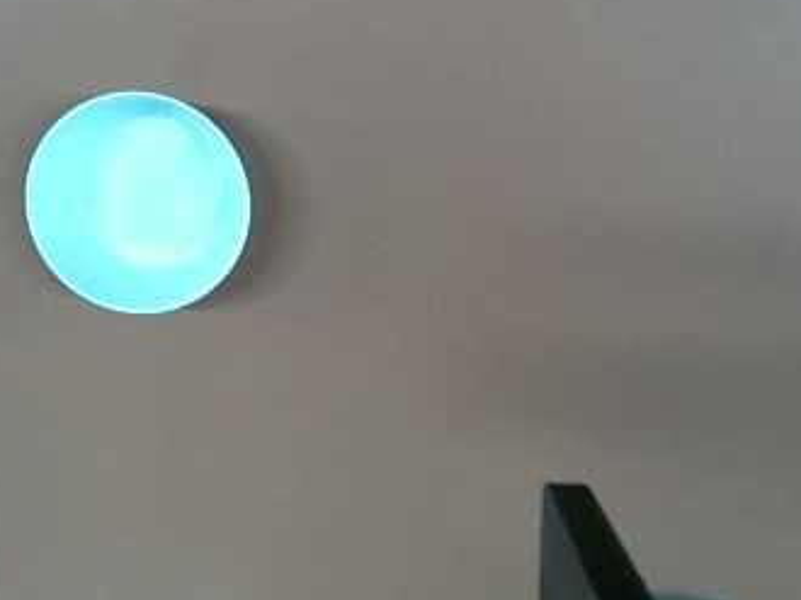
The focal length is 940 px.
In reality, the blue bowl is 0.120m wide.
